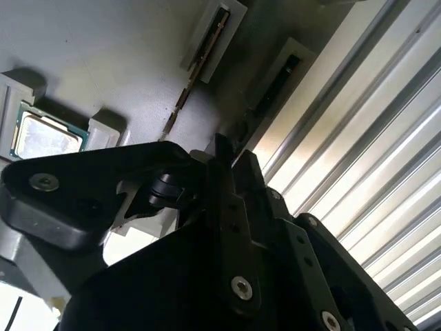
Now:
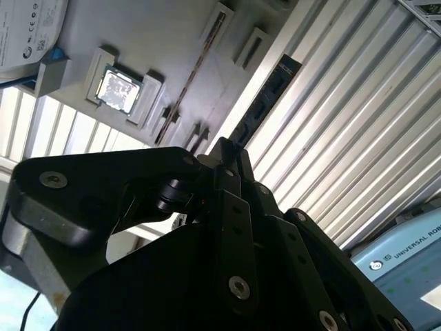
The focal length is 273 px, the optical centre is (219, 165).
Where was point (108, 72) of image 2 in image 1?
[25, 115]
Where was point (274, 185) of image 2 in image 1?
hidden
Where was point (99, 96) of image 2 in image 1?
[17, 153]
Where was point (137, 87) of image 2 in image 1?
[78, 139]
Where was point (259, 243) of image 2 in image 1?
on the gripper
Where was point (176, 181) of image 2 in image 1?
on the gripper
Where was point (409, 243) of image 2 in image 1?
out of view
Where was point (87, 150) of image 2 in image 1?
hidden
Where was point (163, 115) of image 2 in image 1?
hidden
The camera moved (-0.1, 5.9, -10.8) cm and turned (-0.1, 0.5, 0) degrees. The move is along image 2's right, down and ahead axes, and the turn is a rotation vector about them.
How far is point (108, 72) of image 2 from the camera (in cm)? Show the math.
Match in image 1: (25, 115)
Lens distortion: small
With the camera's turn undone = (25, 115) rotated by (0.1, -0.5, 0) degrees = (21, 114)
Parallax in x = 21 - 108 = -87 px
Pixels from centre = 21 - 219 = -198 px
Depth = (focal length × move right - pixels from centre × move ahead) / parallax = (273 × (-0.1) - (-198) × (-10.8)) / (-87) = (-27.3 - 2138.4) / (-87) = -2165.7 / (-87) = 24.9 cm
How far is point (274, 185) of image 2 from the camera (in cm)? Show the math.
Match in image 1: hidden, so can't triangulate
Depth ≈ 33.3 cm
